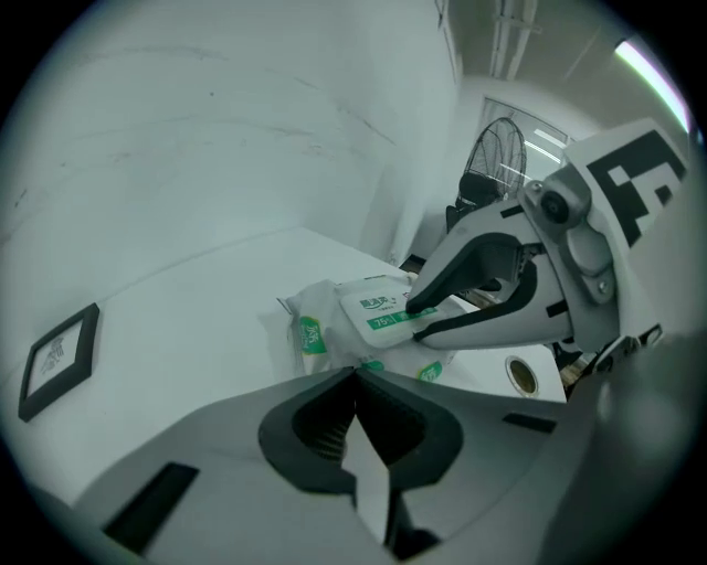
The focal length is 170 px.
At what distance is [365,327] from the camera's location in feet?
0.423

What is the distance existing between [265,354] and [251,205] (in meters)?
0.282

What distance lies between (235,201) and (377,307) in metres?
0.303

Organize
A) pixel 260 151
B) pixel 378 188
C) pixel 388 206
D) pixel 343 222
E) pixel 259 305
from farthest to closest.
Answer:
pixel 388 206
pixel 378 188
pixel 343 222
pixel 260 151
pixel 259 305

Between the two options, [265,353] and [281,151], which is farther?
[281,151]

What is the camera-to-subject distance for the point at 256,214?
29.5 cm

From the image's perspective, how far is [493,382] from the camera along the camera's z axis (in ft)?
0.520

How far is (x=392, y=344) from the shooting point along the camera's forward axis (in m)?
0.118

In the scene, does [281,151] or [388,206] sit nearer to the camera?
[281,151]

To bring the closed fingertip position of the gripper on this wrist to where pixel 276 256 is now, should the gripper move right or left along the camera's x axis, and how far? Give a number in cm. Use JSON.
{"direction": "left", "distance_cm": 13.8}

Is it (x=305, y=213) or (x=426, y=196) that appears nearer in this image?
(x=305, y=213)

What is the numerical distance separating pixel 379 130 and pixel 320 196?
1.166 feet

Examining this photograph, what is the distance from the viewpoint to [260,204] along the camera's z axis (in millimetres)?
290

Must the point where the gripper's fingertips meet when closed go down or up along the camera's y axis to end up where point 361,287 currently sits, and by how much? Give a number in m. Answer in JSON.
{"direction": "up", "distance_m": 0.049}

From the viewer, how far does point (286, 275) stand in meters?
0.233

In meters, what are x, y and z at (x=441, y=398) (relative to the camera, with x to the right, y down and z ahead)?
(0.040, 0.052, 0.061)

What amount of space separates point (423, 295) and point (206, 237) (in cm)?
33.6

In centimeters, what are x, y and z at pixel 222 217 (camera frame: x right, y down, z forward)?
(-22.9, -11.5, 23.9)

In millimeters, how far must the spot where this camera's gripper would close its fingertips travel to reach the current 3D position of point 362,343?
13

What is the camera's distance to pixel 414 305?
0.125 metres

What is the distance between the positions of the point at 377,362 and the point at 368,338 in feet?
0.063

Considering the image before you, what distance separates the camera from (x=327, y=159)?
0.370m

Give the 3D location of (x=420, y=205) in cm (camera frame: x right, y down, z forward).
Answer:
(66.0, -76.1, 148.8)

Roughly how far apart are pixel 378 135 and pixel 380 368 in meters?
0.691

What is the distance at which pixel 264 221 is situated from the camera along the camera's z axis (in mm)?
318

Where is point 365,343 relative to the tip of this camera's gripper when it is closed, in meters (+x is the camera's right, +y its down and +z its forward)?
(0.001, -0.008, 0.010)

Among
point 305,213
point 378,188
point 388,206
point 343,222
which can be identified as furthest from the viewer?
point 388,206
